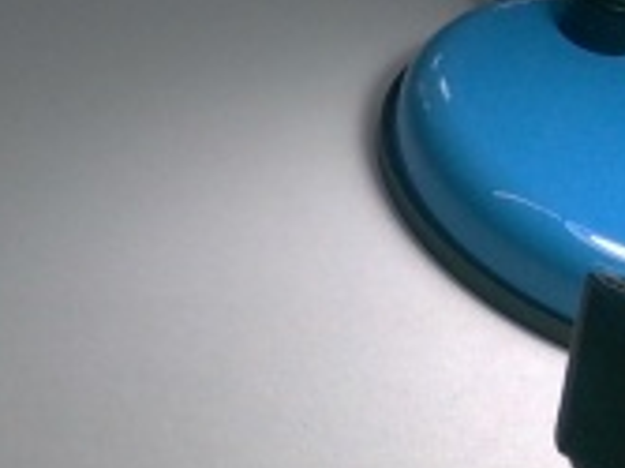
1. Compute the depth of pixel (x=58, y=443) in camera coordinates.
a: 12 in
b: 3 in
c: 6 in
c: 6 in
2. the depth at pixel (x=20, y=436)?
a: 6 in
b: 26 in
c: 10 in
d: 16 in
a: 6 in
3. Which is closer to where the photo was taken from, pixel (x=458, y=353) or pixel (x=200, y=129)?
a: pixel (x=200, y=129)
b: pixel (x=458, y=353)
b: pixel (x=458, y=353)
4. I need the actual distance from pixel (x=58, y=443) to pixel (x=458, y=353), not the on-screen one.
a: 1 in
b: 4 in
c: 2 in
b: 4 in
